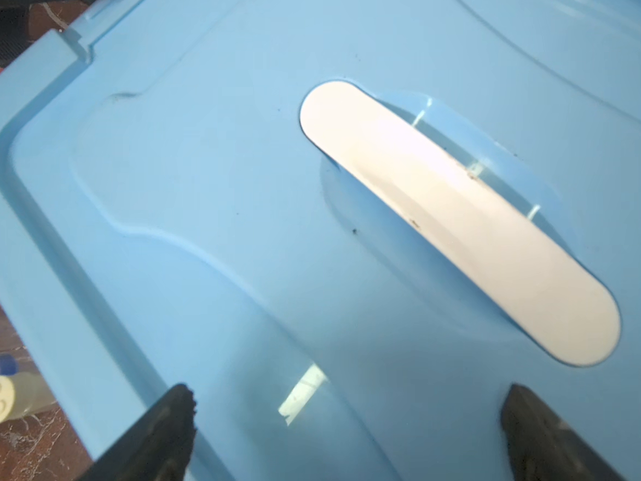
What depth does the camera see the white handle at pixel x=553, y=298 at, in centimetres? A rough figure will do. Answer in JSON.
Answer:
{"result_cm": 10}
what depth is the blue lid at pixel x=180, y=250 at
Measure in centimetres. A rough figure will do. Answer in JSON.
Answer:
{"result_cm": 12}
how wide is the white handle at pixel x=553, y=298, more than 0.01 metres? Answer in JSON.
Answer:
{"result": true}
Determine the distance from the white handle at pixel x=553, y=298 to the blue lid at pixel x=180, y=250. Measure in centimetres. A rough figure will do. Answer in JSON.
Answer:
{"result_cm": 11}
